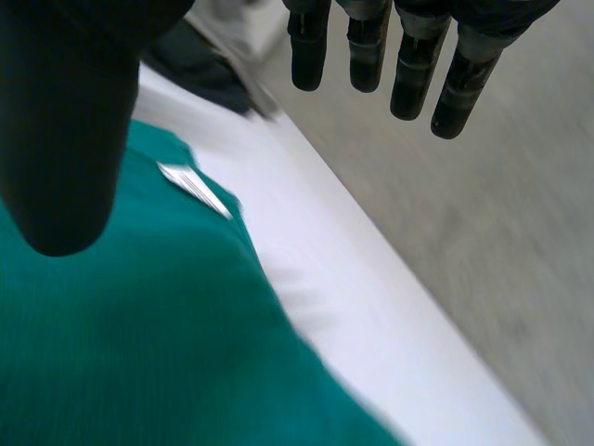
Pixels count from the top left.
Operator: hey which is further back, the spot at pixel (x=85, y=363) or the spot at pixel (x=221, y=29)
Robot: the spot at pixel (x=221, y=29)
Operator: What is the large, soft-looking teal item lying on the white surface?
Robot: A piece of fabric or clothing.
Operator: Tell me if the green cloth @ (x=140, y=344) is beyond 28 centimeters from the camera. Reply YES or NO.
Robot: NO
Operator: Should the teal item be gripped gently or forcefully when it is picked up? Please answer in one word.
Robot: Gently
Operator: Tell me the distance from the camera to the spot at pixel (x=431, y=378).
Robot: 38.9 centimeters
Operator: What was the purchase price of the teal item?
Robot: The photo cannot show its price.
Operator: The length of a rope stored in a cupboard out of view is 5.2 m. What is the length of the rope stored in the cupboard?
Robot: 5.2 m
